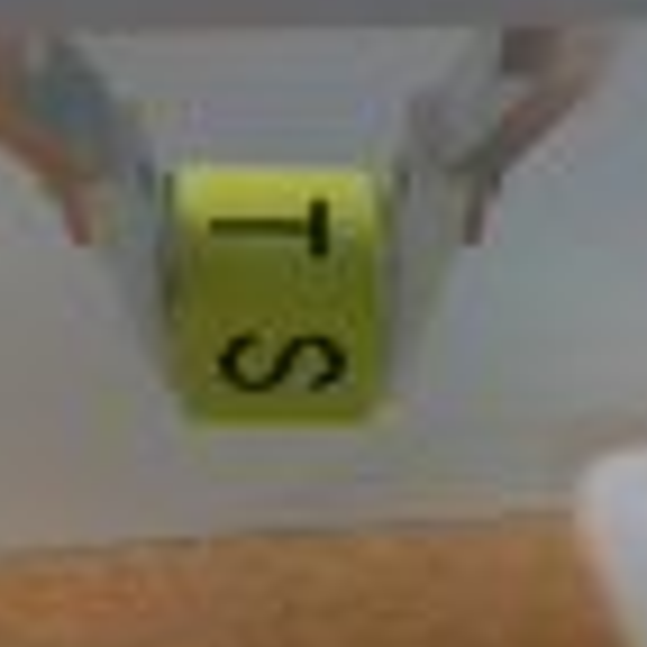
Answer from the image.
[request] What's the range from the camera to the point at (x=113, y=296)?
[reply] It's roughly 32.9 centimeters from the lens.
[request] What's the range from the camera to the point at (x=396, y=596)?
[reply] It's roughly 38.1 centimeters from the lens.
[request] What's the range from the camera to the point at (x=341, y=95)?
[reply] It's roughly 29.3 centimeters from the lens.
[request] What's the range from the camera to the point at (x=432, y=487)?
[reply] It's roughly 40.3 centimeters from the lens.
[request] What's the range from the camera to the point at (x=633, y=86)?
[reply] It's roughly 29.2 centimeters from the lens.
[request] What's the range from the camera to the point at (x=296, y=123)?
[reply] It's roughly 29.8 centimeters from the lens.
